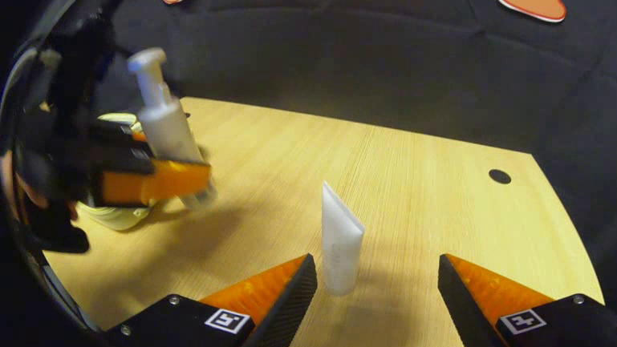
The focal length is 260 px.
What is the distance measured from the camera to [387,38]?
42.0 cm

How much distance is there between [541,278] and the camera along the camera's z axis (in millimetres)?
222

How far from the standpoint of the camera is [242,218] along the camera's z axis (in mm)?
385

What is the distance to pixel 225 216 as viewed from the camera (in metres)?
0.387

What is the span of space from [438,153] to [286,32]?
0.451 metres

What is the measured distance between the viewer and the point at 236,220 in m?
0.381

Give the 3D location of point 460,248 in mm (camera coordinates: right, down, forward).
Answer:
(203, 126, 302)

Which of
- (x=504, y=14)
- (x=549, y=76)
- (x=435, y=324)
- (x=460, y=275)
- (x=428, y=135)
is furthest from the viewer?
(x=428, y=135)

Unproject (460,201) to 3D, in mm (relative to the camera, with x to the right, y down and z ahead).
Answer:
(250, 60, 374)

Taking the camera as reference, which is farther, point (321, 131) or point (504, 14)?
point (321, 131)

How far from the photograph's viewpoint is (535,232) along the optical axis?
0.951 feet

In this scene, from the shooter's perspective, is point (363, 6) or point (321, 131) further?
point (321, 131)

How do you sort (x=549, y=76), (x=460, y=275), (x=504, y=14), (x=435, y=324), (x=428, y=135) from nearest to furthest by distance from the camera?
(x=460, y=275), (x=435, y=324), (x=504, y=14), (x=549, y=76), (x=428, y=135)

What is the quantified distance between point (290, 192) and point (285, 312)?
1.077ft

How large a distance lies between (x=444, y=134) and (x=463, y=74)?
0.179 metres

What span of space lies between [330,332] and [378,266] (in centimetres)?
11.7

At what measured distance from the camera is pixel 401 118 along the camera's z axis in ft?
1.818

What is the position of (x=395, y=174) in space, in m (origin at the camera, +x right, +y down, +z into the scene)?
(0.158, 0.003, 0.450)

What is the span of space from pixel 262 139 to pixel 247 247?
29.8cm

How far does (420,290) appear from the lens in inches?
10.24

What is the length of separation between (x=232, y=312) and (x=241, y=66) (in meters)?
0.647

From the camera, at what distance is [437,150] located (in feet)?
1.652

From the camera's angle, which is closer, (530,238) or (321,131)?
(530,238)
